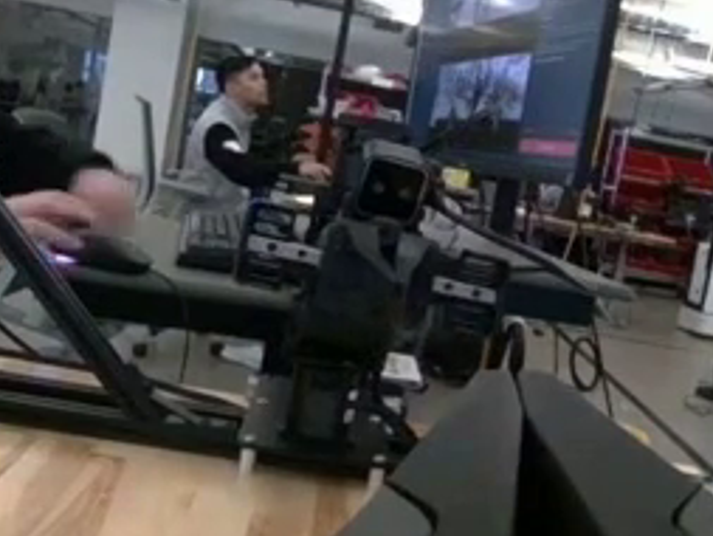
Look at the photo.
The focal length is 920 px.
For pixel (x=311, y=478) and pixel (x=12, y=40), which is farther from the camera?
Pixel (x=12, y=40).
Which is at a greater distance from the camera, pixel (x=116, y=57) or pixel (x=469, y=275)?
Pixel (x=116, y=57).
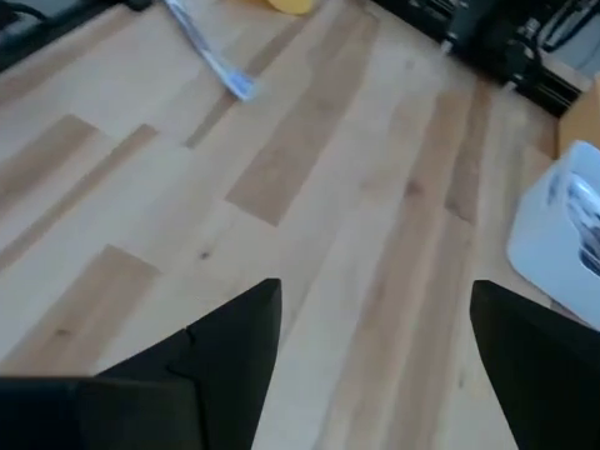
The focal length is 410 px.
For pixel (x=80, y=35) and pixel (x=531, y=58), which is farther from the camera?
Pixel (x=531, y=58).
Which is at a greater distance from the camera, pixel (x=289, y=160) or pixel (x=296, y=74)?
Pixel (x=296, y=74).
